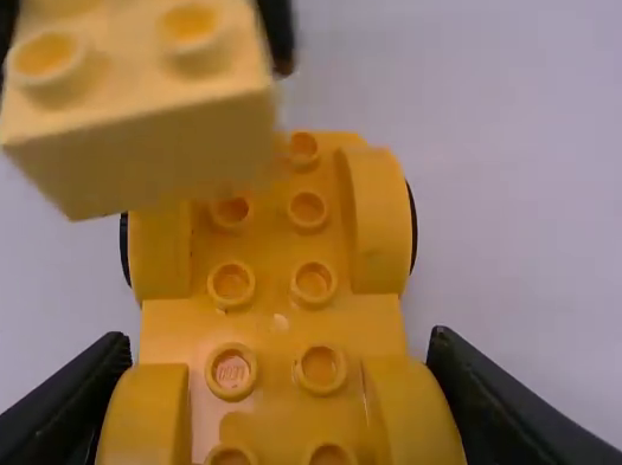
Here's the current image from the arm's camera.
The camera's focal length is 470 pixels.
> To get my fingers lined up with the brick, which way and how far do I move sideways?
left 0.7 inches
